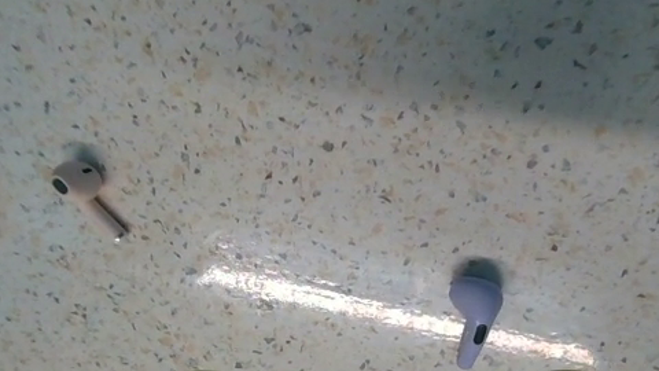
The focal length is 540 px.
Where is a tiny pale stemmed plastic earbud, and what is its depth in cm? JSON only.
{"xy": [76, 179], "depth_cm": 18.0}
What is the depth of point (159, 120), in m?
0.18
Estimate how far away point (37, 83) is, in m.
0.19
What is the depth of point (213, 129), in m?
0.18
